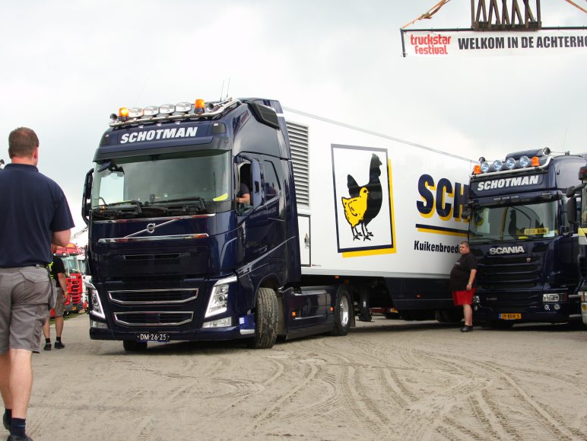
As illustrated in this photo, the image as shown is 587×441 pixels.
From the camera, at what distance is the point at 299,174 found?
1416 centimetres

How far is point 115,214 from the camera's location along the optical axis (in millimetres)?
12011

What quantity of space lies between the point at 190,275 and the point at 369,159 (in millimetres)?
5508

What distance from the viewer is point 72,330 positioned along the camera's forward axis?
20391 millimetres

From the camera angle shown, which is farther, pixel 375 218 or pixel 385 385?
pixel 375 218

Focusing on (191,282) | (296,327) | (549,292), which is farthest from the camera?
(549,292)

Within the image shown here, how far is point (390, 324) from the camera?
22.2m

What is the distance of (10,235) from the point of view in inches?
230

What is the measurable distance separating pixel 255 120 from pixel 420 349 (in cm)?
431

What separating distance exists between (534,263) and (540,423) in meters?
11.3

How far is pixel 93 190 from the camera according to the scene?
12.4 m

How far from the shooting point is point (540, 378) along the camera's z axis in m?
9.29

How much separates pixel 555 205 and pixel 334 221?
5559 millimetres

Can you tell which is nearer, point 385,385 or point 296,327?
point 385,385

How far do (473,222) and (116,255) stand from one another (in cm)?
951

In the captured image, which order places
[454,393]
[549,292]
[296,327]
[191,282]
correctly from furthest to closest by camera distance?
1. [549,292]
2. [296,327]
3. [191,282]
4. [454,393]

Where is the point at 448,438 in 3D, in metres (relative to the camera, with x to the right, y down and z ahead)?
(1.13, 1.58, 6.15)

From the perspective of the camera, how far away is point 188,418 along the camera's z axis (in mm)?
6993

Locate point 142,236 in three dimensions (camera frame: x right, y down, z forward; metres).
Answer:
(-2.10, 0.22, 11.78)

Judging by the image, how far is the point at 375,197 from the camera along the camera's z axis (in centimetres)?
1623

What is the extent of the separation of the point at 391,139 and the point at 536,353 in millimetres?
6144

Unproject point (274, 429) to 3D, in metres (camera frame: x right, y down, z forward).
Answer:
(-0.15, 1.61, 6.50)

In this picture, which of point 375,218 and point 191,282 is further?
point 375,218
